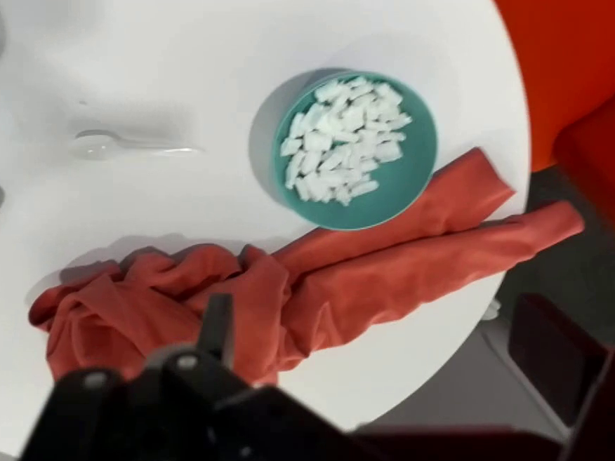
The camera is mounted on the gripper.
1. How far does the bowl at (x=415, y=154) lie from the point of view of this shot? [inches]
The depth is 22.2 inches.
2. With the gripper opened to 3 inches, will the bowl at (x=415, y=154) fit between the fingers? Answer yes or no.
no
